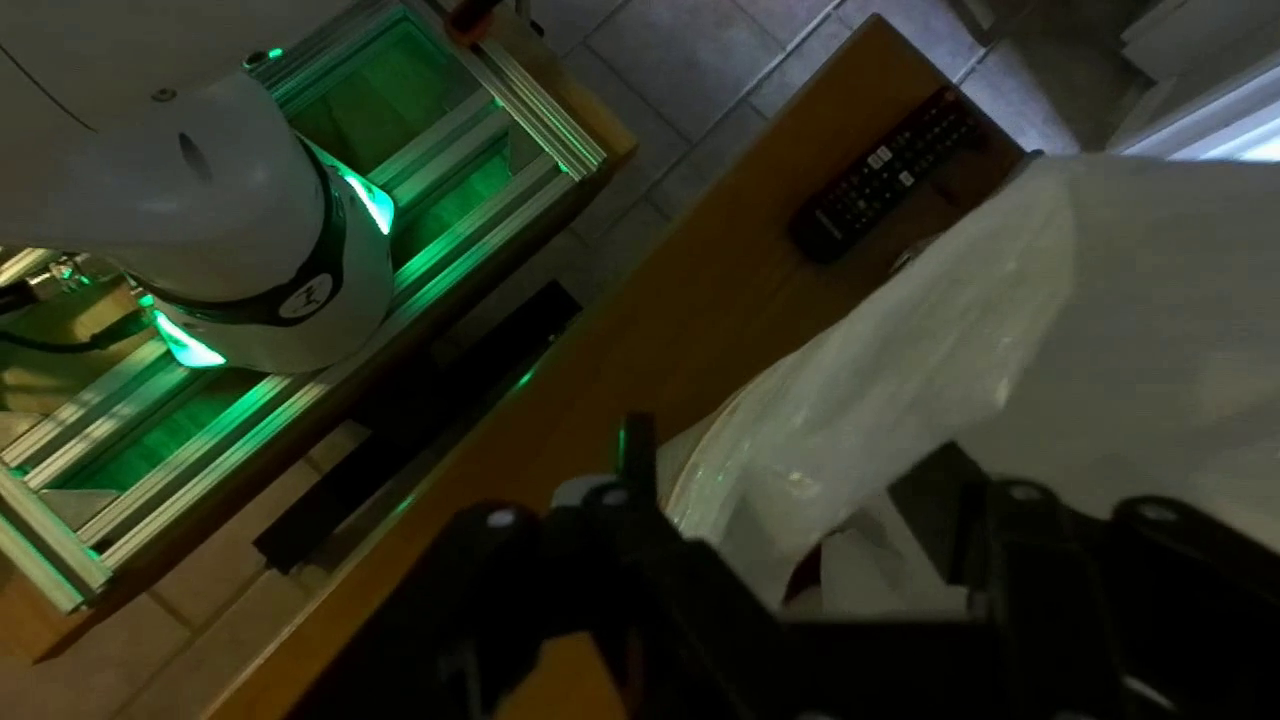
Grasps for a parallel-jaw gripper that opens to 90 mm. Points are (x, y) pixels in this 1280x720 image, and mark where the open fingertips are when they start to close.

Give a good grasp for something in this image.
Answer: [[861, 136], [918, 205]]

